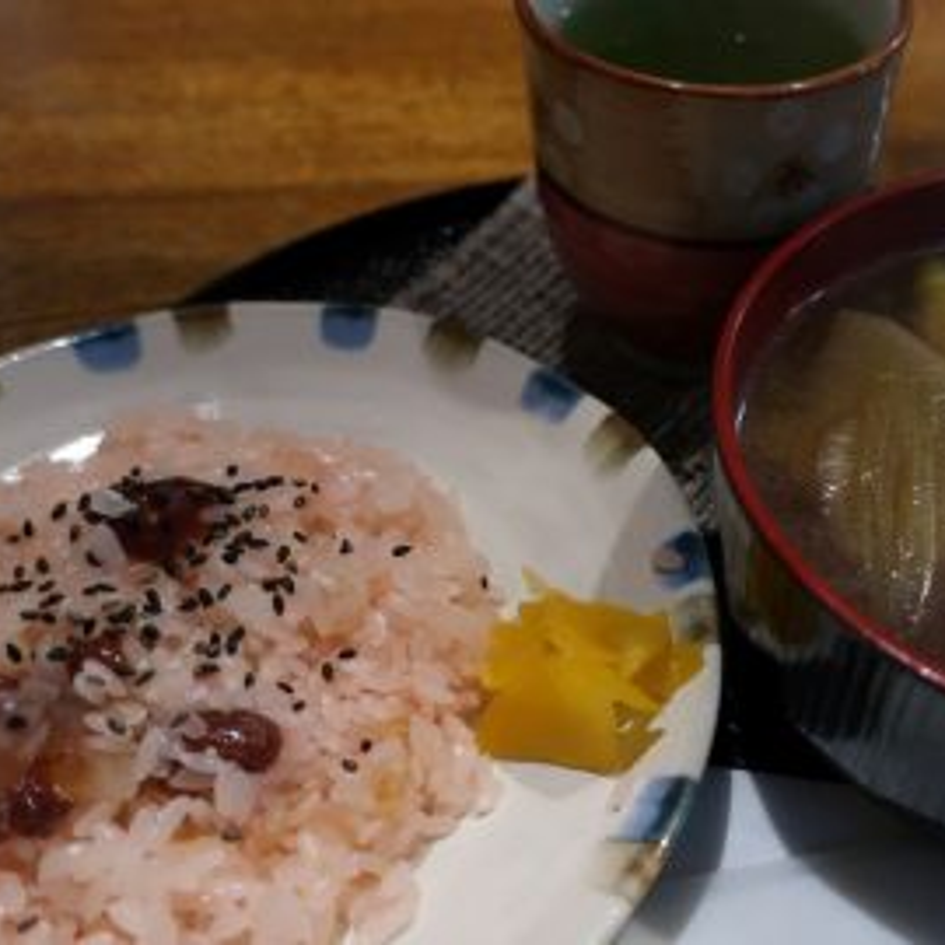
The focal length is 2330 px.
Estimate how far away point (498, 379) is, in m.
0.476
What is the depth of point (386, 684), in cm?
42.7
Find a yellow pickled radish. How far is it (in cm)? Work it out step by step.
Pixel: (579, 680)
Opposite edges: (477, 719), (701, 652)
Size in pixels = sqrt((701 - 477)^2 + (719 - 652)^2) = 234 px
Actual size: about 4.2 cm
Distance = focal length * actual size / size in pixels = 2330 * 4.2 / 234 = 41.8 cm
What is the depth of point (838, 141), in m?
0.453
